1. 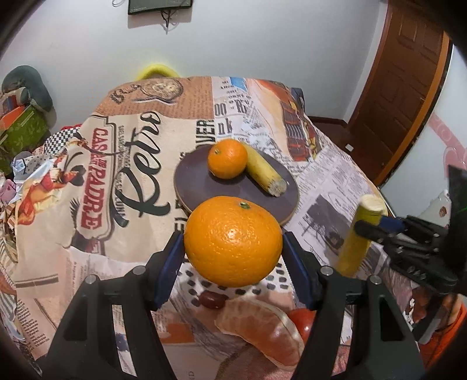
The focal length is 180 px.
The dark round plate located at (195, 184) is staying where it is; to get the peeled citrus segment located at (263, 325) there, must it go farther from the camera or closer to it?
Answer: Farther.
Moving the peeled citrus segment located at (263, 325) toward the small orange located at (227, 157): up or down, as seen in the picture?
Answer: Up.
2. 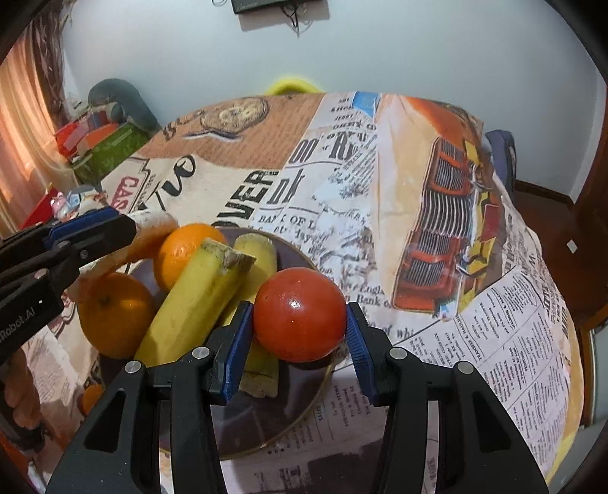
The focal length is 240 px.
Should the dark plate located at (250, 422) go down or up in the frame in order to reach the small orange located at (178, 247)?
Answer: Up.
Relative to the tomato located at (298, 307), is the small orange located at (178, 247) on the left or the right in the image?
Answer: Left.
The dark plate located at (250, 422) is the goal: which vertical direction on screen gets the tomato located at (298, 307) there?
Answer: Down.
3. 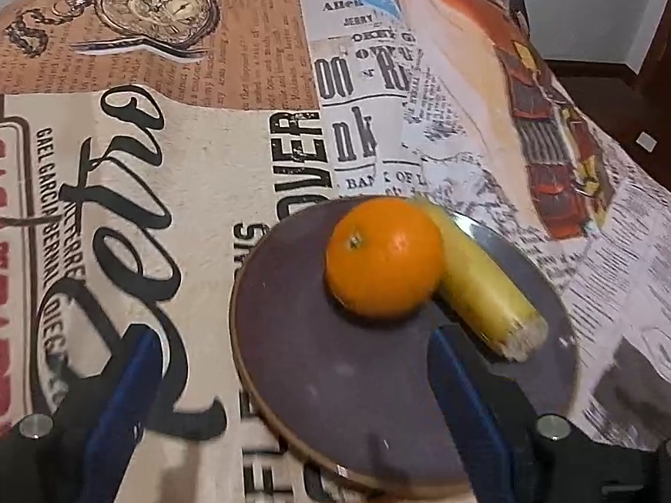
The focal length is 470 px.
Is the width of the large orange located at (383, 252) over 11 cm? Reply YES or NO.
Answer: NO.
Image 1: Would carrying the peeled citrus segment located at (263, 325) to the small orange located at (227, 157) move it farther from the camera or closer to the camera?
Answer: Farther.
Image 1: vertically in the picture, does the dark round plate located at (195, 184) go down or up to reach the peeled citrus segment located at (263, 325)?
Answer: Down.
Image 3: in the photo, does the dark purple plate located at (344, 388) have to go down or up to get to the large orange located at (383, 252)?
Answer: Up.
